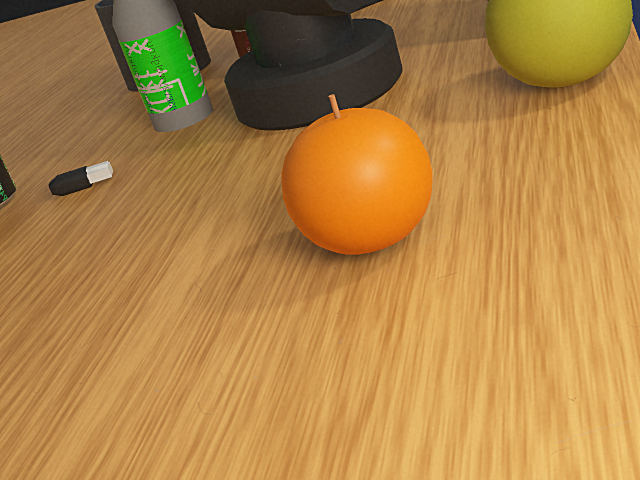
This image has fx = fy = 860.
nearest to cam (the plug located at (79, 179)|the spot at (508, 58)): the spot at (508, 58)
farther from viewpoint the spot at (303, 11) vs the spot at (195, 96): the spot at (195, 96)
viewer distance to the spot at (413, 212): 361 mm
the spot at (112, 47) distance from viewpoint: 753 mm
the spot at (580, 319) depth value: 301 mm
the spot at (542, 22) depth value: 448 mm
